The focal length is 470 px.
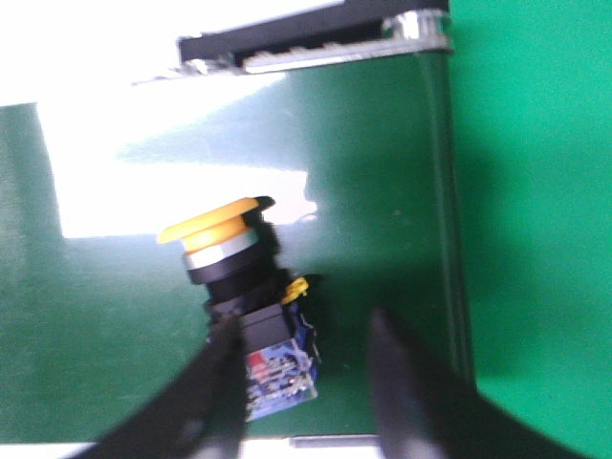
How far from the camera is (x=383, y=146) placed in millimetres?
186

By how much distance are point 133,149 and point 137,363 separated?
90 mm

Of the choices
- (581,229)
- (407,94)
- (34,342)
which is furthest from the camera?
(581,229)

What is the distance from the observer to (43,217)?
201mm

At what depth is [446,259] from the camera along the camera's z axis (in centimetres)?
18.7

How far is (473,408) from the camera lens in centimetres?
7.1

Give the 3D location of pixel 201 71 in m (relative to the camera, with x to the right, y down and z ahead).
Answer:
(-0.043, -0.063, 0.202)

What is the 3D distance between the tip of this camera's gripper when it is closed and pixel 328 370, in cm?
8.4

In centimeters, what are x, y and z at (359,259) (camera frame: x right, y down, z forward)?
(2.3, 1.7, 19.0)

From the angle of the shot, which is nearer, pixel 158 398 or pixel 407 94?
pixel 158 398

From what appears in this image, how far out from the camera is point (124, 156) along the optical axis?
196 mm

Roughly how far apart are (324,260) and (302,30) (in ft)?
0.31

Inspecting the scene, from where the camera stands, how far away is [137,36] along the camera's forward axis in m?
0.26

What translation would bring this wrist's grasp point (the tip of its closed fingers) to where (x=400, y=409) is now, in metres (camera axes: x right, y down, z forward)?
(0.012, -0.003, -0.045)

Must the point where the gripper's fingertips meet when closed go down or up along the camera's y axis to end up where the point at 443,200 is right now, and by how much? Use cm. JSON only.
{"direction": "up", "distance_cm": 3.9}

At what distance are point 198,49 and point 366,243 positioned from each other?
0.11 metres

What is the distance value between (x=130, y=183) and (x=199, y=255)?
0.05 metres

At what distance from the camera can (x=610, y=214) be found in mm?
244

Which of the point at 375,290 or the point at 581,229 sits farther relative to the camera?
the point at 581,229

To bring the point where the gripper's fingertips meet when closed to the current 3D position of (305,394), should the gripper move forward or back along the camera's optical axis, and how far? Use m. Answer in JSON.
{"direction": "forward", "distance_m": 0.071}

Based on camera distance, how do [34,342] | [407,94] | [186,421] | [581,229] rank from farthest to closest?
1. [581,229]
2. [34,342]
3. [407,94]
4. [186,421]

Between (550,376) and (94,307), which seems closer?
(94,307)

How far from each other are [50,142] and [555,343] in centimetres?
26.3

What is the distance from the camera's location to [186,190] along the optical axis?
0.20 metres

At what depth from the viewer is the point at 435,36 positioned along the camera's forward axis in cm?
18.3

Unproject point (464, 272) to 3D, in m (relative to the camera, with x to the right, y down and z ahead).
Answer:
(0.065, 0.022, 0.190)

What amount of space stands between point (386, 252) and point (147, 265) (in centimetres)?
9.9
